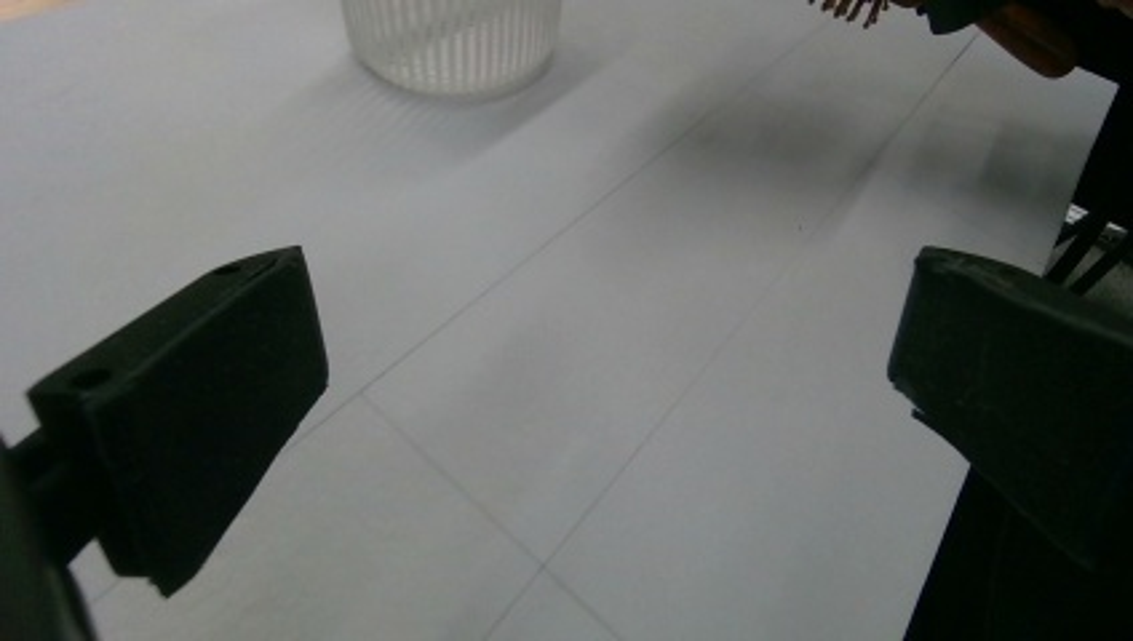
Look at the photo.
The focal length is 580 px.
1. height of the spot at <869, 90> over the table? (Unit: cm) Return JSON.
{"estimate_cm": 0.0}
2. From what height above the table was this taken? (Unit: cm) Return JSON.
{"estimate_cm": 20.5}
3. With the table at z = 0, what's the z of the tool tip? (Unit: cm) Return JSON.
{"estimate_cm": 12.0}
